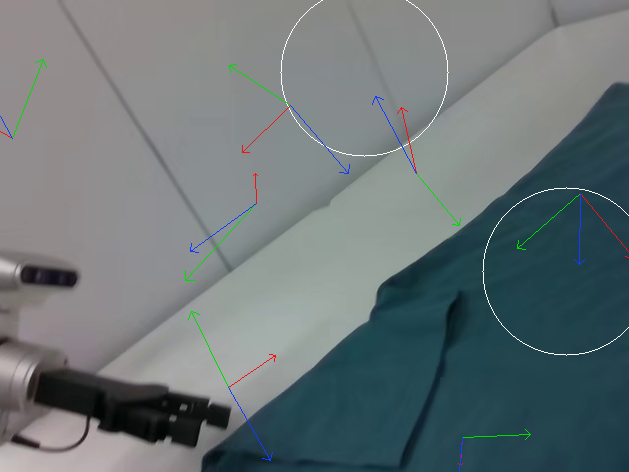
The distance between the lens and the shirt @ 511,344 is 44.0 cm.
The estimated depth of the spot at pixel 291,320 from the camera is 66.5 cm.
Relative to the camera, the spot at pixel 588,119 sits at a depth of 69.8 cm.
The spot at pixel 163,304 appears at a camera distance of 89.0 cm.
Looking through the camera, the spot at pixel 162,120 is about 85.0 cm away.
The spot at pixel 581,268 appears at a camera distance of 47.5 cm.
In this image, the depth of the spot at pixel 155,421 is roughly 44.7 cm.
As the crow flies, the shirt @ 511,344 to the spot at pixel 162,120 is 60.1 cm.
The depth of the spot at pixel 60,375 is 46.7 cm.
